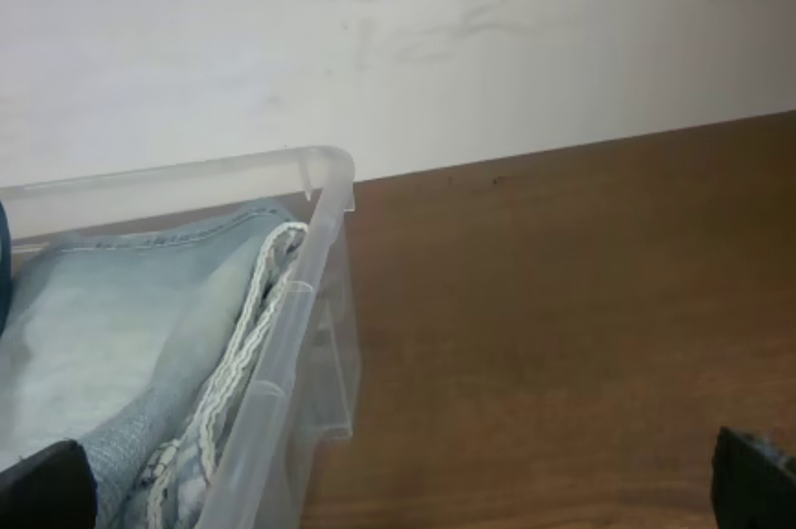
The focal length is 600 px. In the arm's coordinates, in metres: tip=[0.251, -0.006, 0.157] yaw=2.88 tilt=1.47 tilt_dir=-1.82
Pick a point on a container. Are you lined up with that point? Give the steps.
Container: at (238, 522)
Going straight down, the gripper lands: below the picture
Gap right in the picture ≈ -0.038 m
Gap up in the picture ≈ 0.022 m
Picture right, in the arm's axes = (cos(yaw), sin(yaw)) = (cos(2.88), sin(2.88)) = (-0.966, 0.259)
Picture up, in the arm's axes = (-sin(yaw), cos(yaw)) = (-0.259, -0.966)
Move = gap right × picture right + gap up × picture up = -0.038 × (-0.966, 0.259) + 0.022 × (-0.259, -0.966) = (0.031, -0.031) m
Goal = tip + move = (0.251, -0.006) + (0.031, -0.031) = (0.282, -0.037) m
Distance to move = √(0.031² + (-0.031)²) = 0.044 m
Lined up (within 0.02 m)? 0.044 ≥ 0.02, so no
